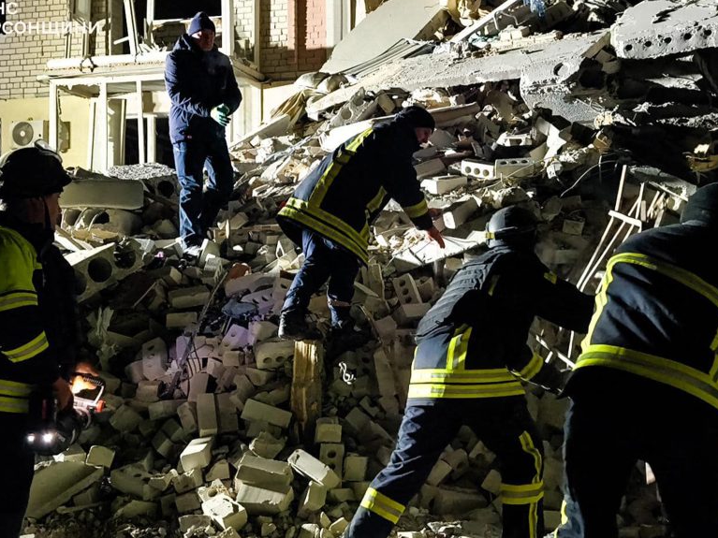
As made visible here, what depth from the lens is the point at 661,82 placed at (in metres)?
6.78

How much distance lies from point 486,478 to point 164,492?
1.83 m

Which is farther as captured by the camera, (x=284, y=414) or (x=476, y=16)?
(x=476, y=16)

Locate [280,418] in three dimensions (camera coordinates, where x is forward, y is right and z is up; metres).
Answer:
(4.69, -0.48, -0.92)

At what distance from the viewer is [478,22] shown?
8947mm

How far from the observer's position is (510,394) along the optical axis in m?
3.37

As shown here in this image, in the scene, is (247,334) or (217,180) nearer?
(247,334)

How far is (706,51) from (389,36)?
4.31 metres

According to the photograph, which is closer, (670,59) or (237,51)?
(670,59)

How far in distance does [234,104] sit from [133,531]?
146 inches

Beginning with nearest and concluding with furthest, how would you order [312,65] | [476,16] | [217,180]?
1. [217,180]
2. [476,16]
3. [312,65]

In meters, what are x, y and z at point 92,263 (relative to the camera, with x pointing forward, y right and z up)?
(5.56, -1.94, 0.04)

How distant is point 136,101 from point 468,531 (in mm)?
10380

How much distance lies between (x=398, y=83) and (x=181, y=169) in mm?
2789

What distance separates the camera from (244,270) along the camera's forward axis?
19.7 feet

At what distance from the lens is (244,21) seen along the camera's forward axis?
12.0 metres

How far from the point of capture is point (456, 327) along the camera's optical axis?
3376 millimetres

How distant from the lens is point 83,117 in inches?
496

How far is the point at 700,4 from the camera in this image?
6913mm

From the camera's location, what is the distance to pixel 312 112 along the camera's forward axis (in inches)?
352

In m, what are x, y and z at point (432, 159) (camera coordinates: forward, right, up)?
(6.83, 0.65, 0.97)

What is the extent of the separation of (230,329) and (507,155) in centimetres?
297

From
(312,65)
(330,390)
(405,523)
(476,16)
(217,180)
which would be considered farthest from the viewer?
(312,65)
